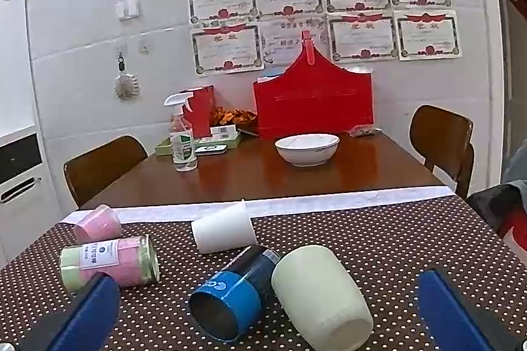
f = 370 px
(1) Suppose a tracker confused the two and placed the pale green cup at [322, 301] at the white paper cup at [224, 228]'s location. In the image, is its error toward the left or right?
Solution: left
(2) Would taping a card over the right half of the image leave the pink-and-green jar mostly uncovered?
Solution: yes
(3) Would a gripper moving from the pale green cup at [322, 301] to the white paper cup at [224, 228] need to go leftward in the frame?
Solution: yes
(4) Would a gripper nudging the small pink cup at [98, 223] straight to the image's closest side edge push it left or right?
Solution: left
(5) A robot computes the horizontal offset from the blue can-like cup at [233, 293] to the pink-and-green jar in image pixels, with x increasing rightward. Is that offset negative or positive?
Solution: negative
